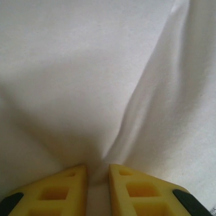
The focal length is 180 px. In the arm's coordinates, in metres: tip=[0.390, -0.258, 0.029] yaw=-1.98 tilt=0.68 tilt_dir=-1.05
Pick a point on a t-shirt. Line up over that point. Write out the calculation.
T-shirt: pixel (83, 81)
Spot straight below the gripper: (97, 172)
Gap right in the picture ≈ -0.007 m
Gap up in the picture ≈ 0.049 m
Picture right, in the arm's axes = (cos(yaw), sin(yaw)) = (cos(-1.98), sin(-1.98)) = (-0.398, -0.917)
Picture up, in the arm's axes = (-sin(yaw), cos(yaw)) = (0.917, -0.398)
Move = gap right · picture right + gap up · picture up = -0.007 · (-0.398, -0.917) + 0.049 · (0.917, -0.398) = (0.048, -0.013) m
Goal = tip + move = (0.390, -0.258) + (0.048, -0.013) = (0.438, -0.271) m
Distance to move = √(0.048² + (-0.013)²) = 0.050 m
Lined up before the move (within 0.02 m)? 0.050 ≥ 0.02, so no
